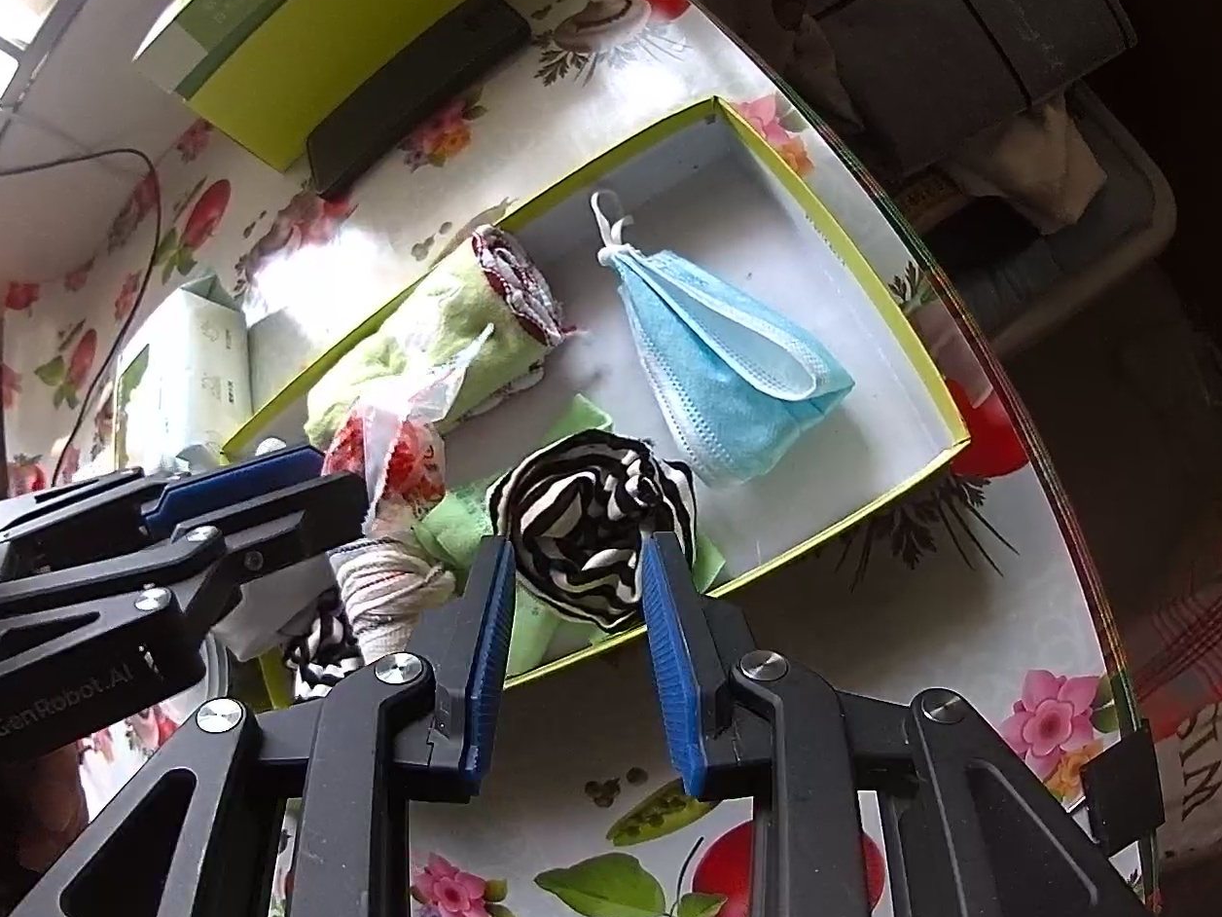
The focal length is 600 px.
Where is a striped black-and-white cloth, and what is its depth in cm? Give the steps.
Location: (576, 507)
Opposite edges: (528, 588), (660, 458)
Span in pixels = √((660 - 528)² + (588 - 458)²) = 185 px
Real span ≈ 5.8 cm
Depth = focal length · real span / span in pixels = 600 · 5.8 / 185 = 18.8 cm
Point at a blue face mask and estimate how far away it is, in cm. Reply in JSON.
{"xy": [738, 380], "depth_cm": 17.8}
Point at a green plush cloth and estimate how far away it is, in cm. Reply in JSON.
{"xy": [452, 305], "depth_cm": 20.7}
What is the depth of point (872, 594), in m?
0.17
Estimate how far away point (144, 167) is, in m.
0.48
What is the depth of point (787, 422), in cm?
17.4
